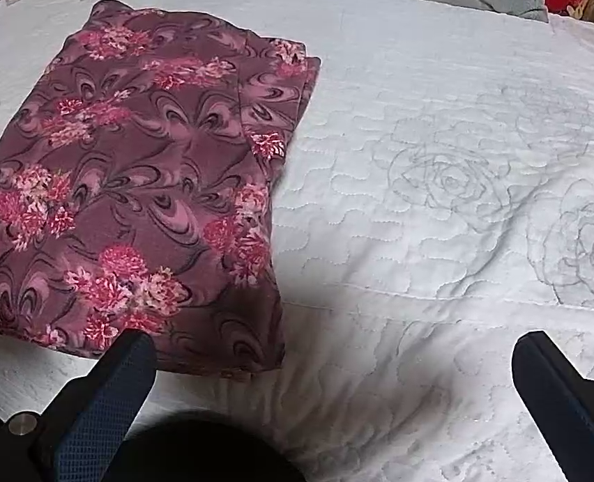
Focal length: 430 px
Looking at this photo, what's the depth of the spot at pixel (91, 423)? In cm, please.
approximately 7.6cm
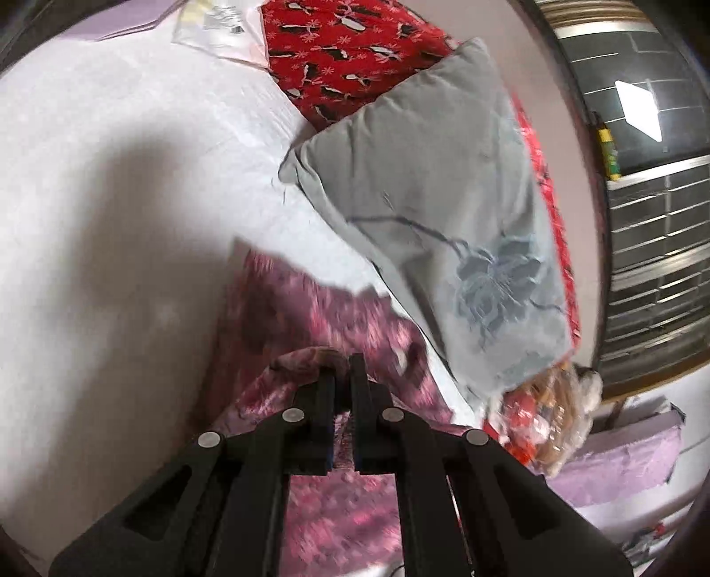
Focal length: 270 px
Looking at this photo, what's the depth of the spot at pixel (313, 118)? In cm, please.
approximately 35.5cm
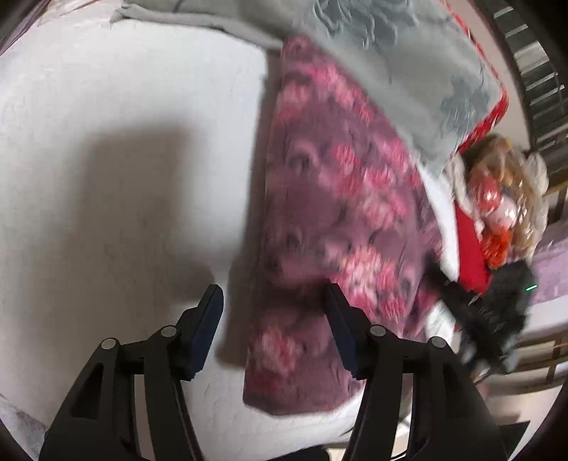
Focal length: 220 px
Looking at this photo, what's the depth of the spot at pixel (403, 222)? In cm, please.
approximately 16.1cm
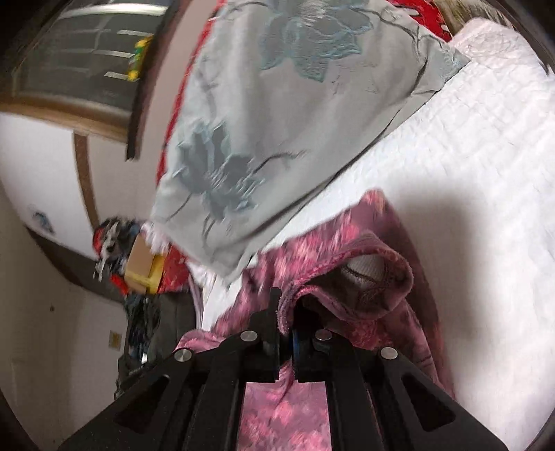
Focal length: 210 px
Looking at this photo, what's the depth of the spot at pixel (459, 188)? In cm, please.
approximately 12.5cm
